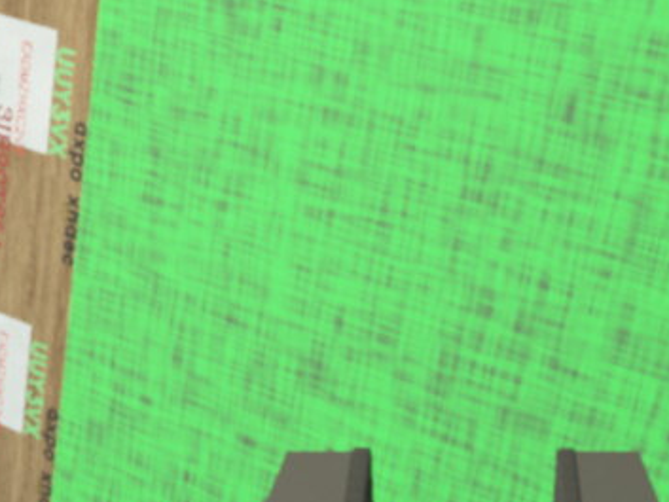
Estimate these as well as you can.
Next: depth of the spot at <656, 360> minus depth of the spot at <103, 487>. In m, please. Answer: -0.096
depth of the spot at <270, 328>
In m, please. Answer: 0.299
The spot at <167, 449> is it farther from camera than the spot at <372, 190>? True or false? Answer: True
